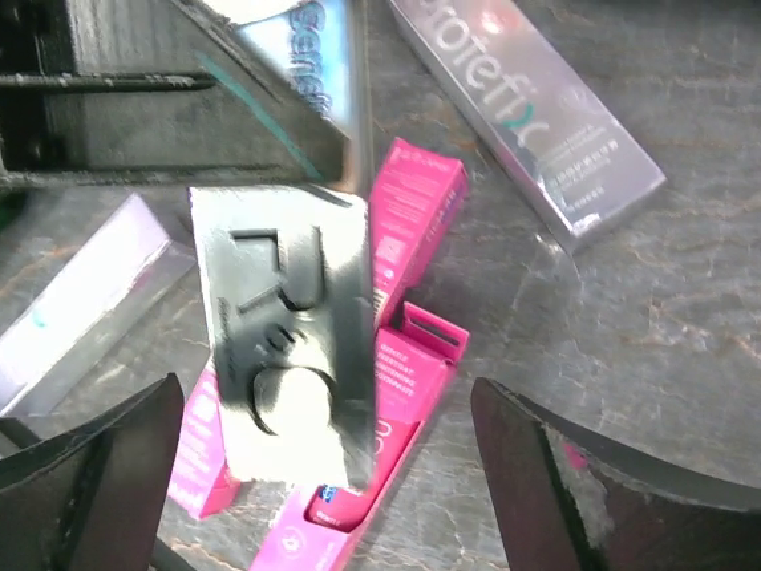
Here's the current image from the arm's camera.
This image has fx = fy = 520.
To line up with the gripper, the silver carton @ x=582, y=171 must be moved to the left in this image.
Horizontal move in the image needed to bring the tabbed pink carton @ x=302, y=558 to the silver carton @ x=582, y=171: right.
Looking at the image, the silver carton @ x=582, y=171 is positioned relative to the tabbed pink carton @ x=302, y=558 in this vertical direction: up.
